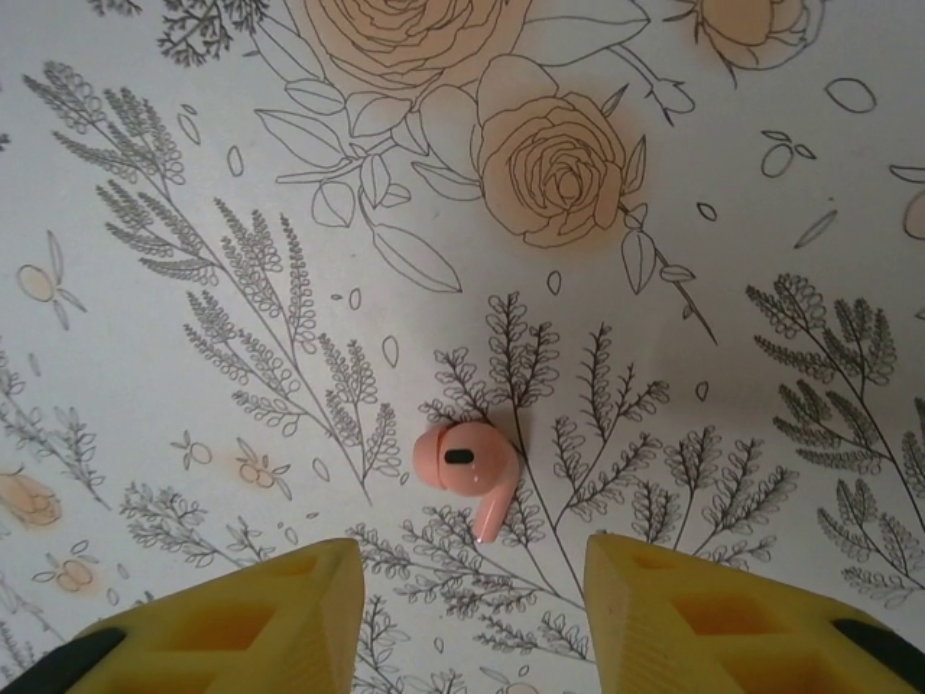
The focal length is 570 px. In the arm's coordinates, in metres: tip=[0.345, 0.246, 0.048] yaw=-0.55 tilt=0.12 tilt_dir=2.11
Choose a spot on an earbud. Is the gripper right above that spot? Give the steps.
Earbud: at (467, 459)
Spot straight below the gripper: (483, 486)
Gap right in the image ≈ -0.004 m
Gap up in the image ≈ 0.006 m
Image right, in the arm's axes = (cos(yaw), sin(yaw)) = (cos(-0.55), sin(-0.55)) = (0.853, -0.523)
Image up, in the arm's axes = (-sin(yaw), cos(yaw)) = (0.523, 0.853)
Move = gap right * image right + gap up * image up = -0.004 * (0.853, -0.523) + 0.006 * (0.523, 0.853) = (0.000, 0.007) m
Goal = tip + move = (0.345, 0.246) + (0.000, 0.007) = (0.345, 0.253) m
Distance to move = sqrt(0.000^2 + 0.007^2) = 0.007 m
Lined up (within 0.02 m)? 0.007 < 0.02, so yes
